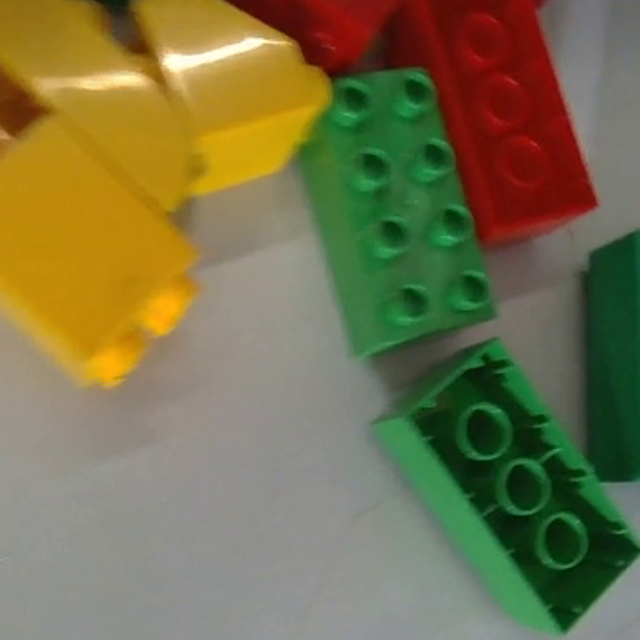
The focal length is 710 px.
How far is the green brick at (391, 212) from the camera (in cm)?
16.1
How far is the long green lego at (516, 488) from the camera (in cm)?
16.7
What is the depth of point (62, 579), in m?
0.154
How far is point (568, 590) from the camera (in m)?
0.166
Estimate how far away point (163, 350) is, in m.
0.165
